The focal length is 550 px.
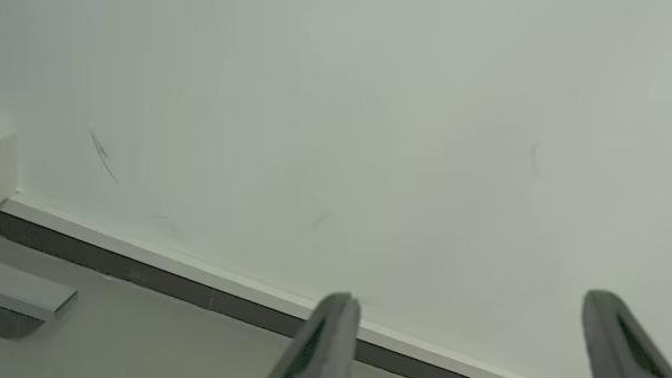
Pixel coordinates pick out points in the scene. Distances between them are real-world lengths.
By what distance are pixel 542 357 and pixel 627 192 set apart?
0.259 metres

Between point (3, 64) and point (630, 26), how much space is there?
2.212ft

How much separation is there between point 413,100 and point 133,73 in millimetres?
306

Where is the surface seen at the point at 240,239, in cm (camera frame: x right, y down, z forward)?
(-11.6, 6.6, 72.8)

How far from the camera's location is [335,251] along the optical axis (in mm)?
701

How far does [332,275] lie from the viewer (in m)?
0.718

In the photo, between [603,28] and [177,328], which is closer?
[603,28]

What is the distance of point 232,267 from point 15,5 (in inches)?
14.20

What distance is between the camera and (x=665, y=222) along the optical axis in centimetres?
57.4

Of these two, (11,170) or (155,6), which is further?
(11,170)

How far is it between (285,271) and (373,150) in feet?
0.684

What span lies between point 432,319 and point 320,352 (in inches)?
25.59

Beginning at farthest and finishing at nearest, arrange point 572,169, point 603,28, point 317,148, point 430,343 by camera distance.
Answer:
point 430,343, point 317,148, point 572,169, point 603,28

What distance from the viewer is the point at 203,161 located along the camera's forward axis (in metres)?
0.696

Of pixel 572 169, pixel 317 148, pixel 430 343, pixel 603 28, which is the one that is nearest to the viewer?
pixel 603 28

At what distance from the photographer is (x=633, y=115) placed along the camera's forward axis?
541 millimetres

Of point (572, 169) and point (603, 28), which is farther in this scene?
point (572, 169)

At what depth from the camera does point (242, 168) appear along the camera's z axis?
2.253 ft

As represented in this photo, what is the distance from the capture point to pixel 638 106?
536 mm

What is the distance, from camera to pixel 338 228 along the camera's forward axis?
68.6 cm

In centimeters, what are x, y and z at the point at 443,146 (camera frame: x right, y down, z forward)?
(11.9, -4.8, 61.0)

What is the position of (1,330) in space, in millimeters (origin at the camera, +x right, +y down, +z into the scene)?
(-360, 157, 662)

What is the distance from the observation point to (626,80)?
53.1 cm
